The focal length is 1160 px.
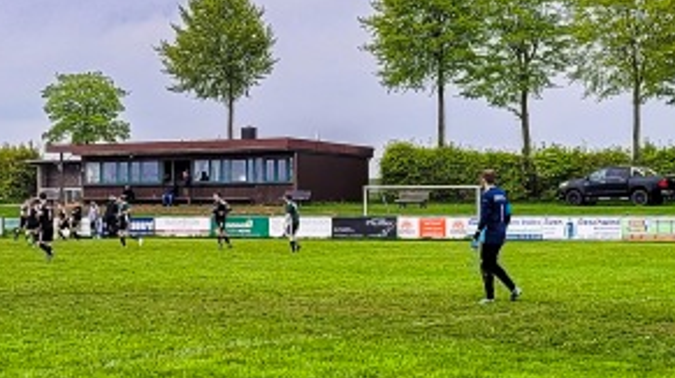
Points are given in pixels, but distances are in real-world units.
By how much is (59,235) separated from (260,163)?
52.5ft

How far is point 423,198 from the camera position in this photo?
6069 centimetres

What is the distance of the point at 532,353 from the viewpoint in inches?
541

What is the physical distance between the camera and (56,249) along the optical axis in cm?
4292

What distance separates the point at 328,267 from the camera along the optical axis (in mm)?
30354

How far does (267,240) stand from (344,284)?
25706mm

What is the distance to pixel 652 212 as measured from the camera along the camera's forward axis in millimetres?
53915

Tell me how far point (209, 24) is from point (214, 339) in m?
63.0

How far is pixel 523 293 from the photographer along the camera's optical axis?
73.0 feet

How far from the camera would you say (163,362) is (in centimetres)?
1315

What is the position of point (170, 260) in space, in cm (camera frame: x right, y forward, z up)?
(-494, 3427, -213)

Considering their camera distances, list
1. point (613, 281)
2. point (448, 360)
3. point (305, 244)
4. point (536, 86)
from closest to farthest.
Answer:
point (448, 360), point (613, 281), point (305, 244), point (536, 86)

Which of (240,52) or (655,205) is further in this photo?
(240,52)

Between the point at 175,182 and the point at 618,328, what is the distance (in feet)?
186

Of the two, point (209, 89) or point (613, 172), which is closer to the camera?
point (613, 172)

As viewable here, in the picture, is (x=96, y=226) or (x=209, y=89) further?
(x=209, y=89)

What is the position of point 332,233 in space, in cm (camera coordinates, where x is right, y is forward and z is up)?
(-21, 5087, -193)

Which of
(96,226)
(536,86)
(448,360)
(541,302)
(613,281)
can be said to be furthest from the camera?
(536,86)

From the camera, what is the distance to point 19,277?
27.4 m

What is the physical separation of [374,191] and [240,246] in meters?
17.8

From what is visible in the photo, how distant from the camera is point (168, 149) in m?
70.6

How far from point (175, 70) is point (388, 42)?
16881mm

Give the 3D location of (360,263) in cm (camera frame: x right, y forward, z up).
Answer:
(64, 3238, -207)
